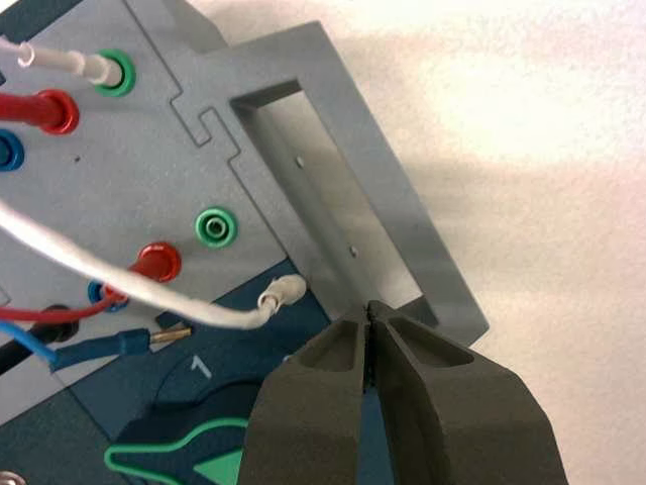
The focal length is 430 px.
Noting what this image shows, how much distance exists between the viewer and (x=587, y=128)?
0.208 meters

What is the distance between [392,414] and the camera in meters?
0.111

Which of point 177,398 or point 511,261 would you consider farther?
point 511,261

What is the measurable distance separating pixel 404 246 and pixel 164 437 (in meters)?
0.100

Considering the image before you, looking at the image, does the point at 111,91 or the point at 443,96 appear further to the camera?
the point at 443,96

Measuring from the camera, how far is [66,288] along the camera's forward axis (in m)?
0.153

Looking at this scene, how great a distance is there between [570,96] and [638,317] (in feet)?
0.424

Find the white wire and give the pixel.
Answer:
[70,253]

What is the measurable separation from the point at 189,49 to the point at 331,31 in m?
0.096

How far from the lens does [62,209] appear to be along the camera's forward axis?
14.6 cm

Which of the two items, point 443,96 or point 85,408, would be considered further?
point 443,96

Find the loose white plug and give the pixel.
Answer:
[279,295]

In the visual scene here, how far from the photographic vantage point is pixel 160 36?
0.131 metres

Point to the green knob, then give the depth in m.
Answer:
(185, 455), 0.146 m

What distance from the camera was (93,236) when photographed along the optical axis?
14.8 centimetres

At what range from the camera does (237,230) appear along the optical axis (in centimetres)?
14.2

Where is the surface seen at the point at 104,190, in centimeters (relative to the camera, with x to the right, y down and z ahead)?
(-7.1, -1.7, 14.3)

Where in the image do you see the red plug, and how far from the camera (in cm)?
[19,110], 12.4 cm

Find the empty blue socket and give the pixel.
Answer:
[104,293]

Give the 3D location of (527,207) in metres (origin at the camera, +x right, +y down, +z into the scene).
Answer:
(0.107, -0.018, 0.219)

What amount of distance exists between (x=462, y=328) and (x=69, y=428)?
0.150 metres

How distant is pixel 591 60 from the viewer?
20.0cm
